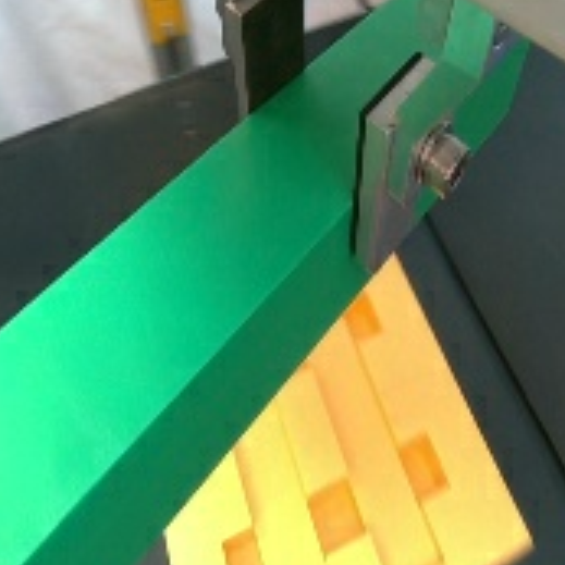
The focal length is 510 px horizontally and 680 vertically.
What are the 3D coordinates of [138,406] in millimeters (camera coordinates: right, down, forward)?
(-31, 20, 111)

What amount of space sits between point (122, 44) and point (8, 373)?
0.43 metres

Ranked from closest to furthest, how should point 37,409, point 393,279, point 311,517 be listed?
point 37,409 < point 311,517 < point 393,279

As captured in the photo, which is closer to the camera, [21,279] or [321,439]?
[321,439]

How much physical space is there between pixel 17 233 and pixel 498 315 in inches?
16.38

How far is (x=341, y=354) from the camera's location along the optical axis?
1.353ft

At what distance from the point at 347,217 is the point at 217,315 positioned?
0.139 feet

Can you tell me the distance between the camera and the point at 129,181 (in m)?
0.44

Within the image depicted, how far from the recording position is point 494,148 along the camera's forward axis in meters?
0.47

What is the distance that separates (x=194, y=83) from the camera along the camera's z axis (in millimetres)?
418

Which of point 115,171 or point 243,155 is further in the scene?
point 115,171

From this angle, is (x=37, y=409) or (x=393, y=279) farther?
(x=393, y=279)

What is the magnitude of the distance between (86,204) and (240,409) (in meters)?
0.34

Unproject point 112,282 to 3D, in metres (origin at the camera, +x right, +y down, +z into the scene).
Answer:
(-0.042, 0.000, 0.128)

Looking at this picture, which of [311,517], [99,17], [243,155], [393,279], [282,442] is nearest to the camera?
[243,155]

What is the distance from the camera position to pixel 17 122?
52.6cm

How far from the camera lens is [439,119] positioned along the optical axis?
125 millimetres

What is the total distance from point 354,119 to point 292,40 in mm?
26

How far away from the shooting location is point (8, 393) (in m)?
0.11

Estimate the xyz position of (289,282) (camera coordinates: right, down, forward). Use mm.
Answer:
(2, 0, 130)

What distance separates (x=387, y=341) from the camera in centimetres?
40.4

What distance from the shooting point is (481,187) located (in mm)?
474

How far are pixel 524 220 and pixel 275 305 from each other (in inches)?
14.97
